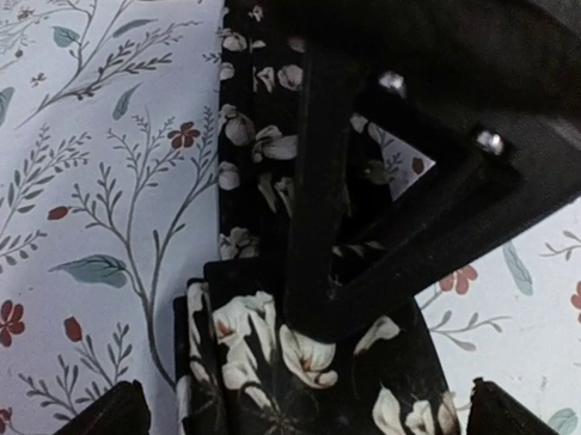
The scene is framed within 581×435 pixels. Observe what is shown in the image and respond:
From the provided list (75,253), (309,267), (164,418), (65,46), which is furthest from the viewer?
(65,46)

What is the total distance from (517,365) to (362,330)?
0.072 metres

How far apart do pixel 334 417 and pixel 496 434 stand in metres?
0.038

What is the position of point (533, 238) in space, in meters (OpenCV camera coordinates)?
(0.102, 0.010, 0.150)

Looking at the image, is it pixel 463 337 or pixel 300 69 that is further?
pixel 300 69

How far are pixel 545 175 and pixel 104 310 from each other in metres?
0.136

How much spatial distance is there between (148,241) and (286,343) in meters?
0.074

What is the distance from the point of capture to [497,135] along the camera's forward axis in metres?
0.069

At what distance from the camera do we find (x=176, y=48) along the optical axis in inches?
7.74

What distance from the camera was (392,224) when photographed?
0.124m

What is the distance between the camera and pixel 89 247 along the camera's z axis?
0.464ft

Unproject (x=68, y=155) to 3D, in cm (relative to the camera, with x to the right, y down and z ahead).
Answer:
(-9.8, -2.6, 16.1)

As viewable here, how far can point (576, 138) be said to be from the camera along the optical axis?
2.40 inches

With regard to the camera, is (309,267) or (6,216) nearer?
(309,267)

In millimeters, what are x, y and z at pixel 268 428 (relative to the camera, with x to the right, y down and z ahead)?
(-5, 46, 81)

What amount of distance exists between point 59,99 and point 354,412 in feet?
0.627

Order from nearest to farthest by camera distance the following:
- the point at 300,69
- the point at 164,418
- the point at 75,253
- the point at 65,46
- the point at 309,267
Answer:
the point at 309,267 < the point at 164,418 < the point at 75,253 < the point at 300,69 < the point at 65,46

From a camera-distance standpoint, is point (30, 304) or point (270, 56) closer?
point (30, 304)

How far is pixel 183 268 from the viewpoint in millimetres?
140

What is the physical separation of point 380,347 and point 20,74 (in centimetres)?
22.8

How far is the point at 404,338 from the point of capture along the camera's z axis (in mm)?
96

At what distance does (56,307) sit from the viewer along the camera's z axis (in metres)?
0.129

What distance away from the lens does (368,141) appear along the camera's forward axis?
6.39 inches
